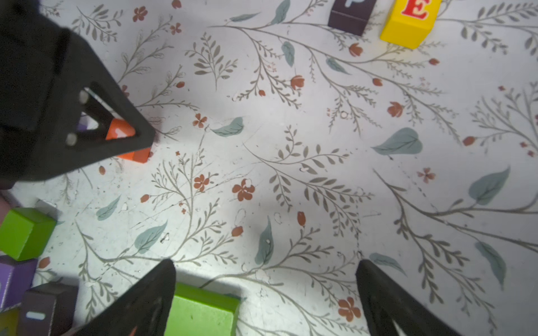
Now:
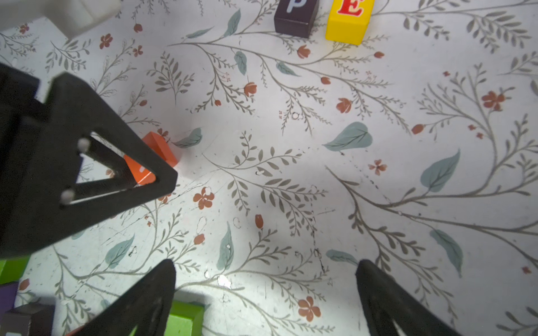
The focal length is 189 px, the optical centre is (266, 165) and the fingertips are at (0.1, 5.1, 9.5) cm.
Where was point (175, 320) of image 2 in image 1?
[215, 312]
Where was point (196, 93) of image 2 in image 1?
[239, 81]
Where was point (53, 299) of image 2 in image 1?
[76, 280]
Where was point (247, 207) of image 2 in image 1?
[290, 203]
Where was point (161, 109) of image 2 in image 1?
[200, 93]
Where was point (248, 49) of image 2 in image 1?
[297, 41]
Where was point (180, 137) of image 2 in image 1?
[220, 125]
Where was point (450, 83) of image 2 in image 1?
[505, 98]
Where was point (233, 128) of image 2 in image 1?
[277, 121]
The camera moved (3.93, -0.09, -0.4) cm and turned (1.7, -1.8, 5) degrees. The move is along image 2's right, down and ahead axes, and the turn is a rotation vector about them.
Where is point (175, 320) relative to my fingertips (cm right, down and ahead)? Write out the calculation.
Same point in image 1: (215, 312)
Lens distortion: small
With the camera's turn undone = (215, 312) rotated by (-1.7, 1.8, -5) degrees = (234, 324)
Disparity in x = 234 − 175 = 59 px
Pixels from centre = 234 − 266 = -32 px
Depth = (focal length × move right − pixels from centre × move ahead) ÷ disparity = (189 × 3.93 − (-32) × (-0.4)) ÷ 59 = (742.77 − 12.8) ÷ 59 = 729.97 ÷ 59 = 12.4 cm
Right of the camera ≈ -6.0 cm
Down from the camera ≈ 9.5 cm
From the fingertips = (right, down, depth) − fingertips = (-6.0, 9.5, 12.4) − (0.1, 5.1, 9.5) = (-6.1, 4.4, 2.9) cm
Between the fingers? no
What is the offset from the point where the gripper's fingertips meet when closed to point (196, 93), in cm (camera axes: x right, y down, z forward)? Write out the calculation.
Same point in image 1: (239, 81)
Lens distortion: small
With the camera's turn undone = (239, 81) rotated by (-1.7, 1.8, -5) degrees = (238, 90)
Disparity in x = 238 − 196 = 42 px
Pixels from centre = 238 − 266 = -28 px
Depth = (focal length × move right − pixels from centre × move ahead) ÷ disparity = (189 × 3.93 − (-28) × (-0.4)) ÷ 42 = (742.77 − 11.2) ÷ 42 = 731.57 ÷ 42 = 17.4 cm
Right of the camera ≈ -6.4 cm
Down from the camera ≈ -6.2 cm
From the fingertips = (right, down, depth) − fingertips = (-6.4, -6.2, 17.4) − (0.1, 5.1, 9.5) = (-6.5, -11.3, 7.9) cm
Between the fingers? no
